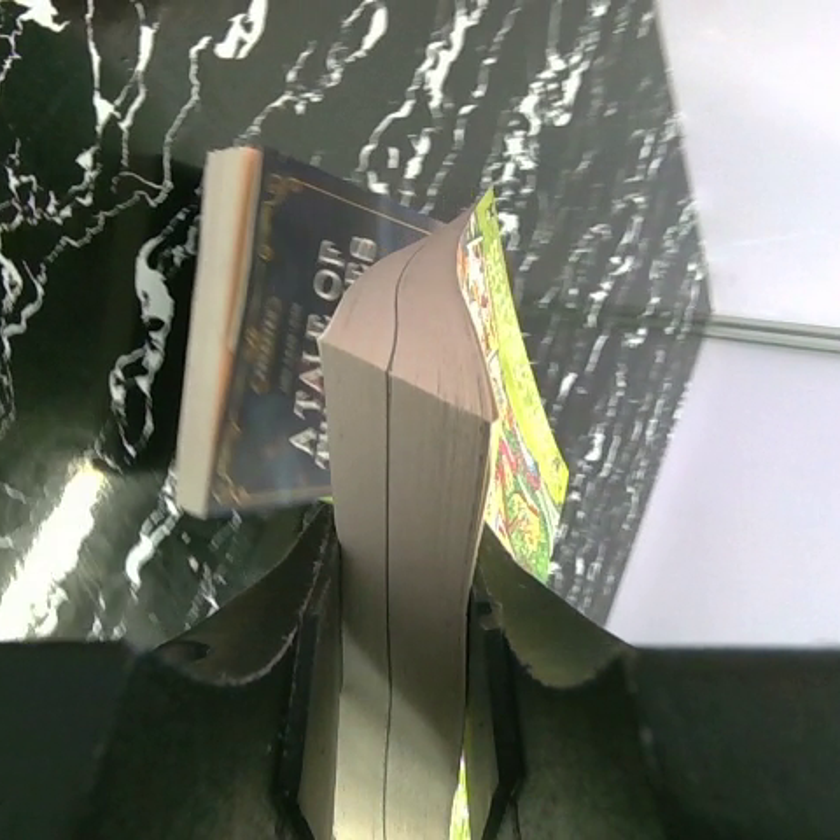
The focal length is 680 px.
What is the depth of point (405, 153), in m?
0.392
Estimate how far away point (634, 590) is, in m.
0.931
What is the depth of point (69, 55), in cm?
23.8
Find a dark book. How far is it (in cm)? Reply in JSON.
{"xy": [293, 235], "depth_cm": 27.4}
